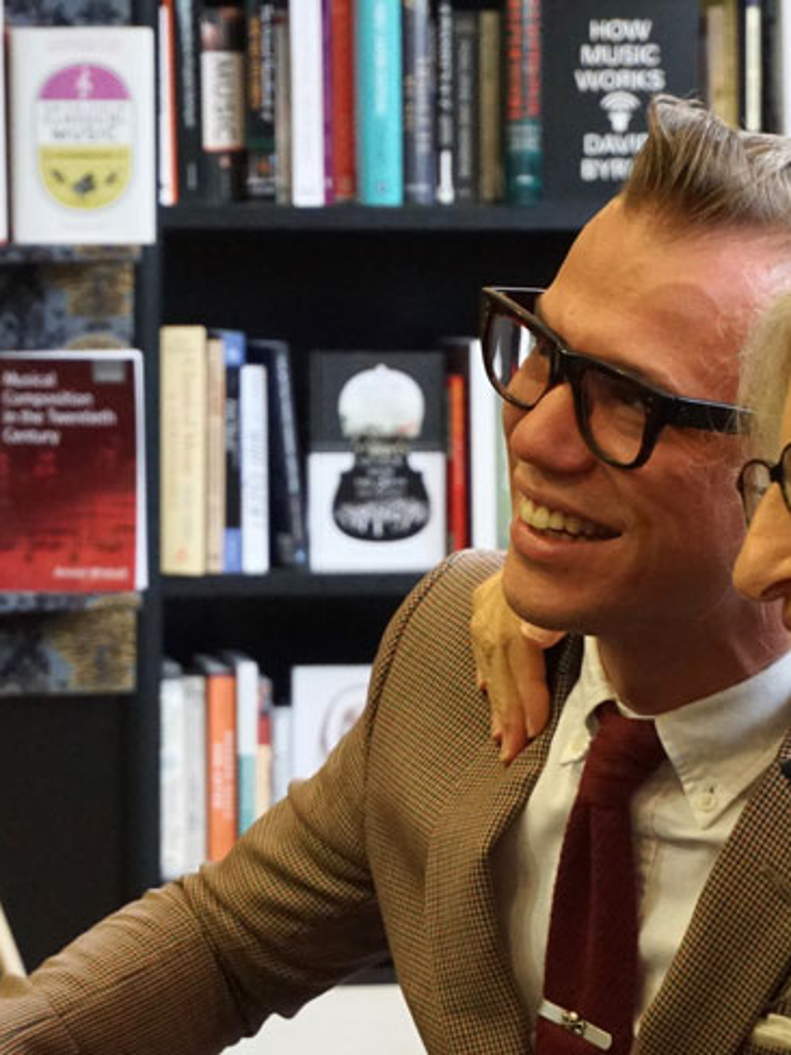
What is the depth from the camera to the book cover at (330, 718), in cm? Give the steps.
Edge pixels: (304, 665), (304, 780)
True size across the view ≈ 15.4 cm
Size in the image = 780 − 665 = 115 px
Focal length ≈ 2720 px
Distance from the camera = focal length × true size / size in the image = 2720 × 15.4 / 115 = 364.2 cm
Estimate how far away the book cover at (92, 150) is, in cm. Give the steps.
Edge pixels: (82, 27), (82, 245)
True size across the view ≈ 26.6 cm
Size in the image = 245 − 27 = 218 px
Distance from the camera = focal length × true size / size in the image = 2720 × 26.6 / 218 = 331.9 cm
